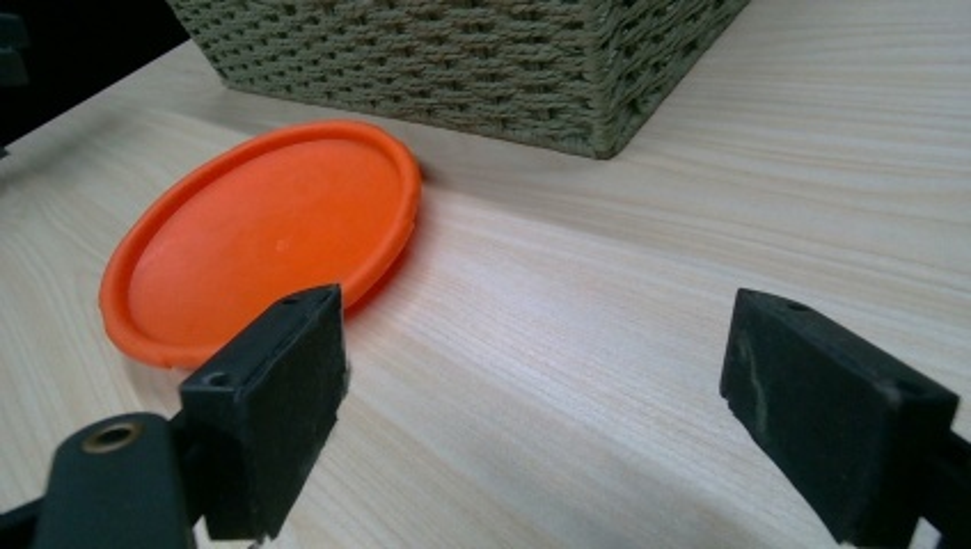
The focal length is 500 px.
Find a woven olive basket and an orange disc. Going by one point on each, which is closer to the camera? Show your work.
Woven olive basket: pixel (543, 74), depth ≈ 20.7 cm
Orange disc: pixel (285, 220), depth ≈ 25.1 cm
Compare the depths: 20.7 < 25.1
Closer to the camera: woven olive basket
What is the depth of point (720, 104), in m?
0.225
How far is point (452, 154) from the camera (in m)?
0.258
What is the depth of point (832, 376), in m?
0.069
